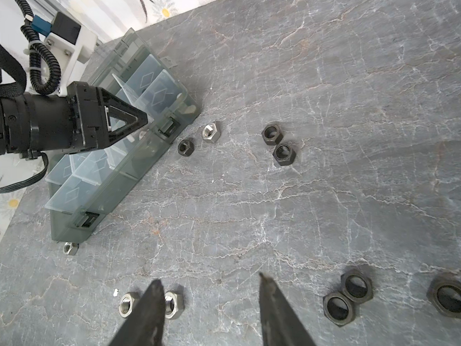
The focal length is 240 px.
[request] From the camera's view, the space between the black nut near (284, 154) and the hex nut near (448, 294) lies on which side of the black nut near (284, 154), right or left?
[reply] right
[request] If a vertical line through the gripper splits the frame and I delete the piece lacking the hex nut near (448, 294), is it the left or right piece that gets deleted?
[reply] left
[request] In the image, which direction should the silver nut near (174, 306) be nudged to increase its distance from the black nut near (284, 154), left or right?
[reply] left
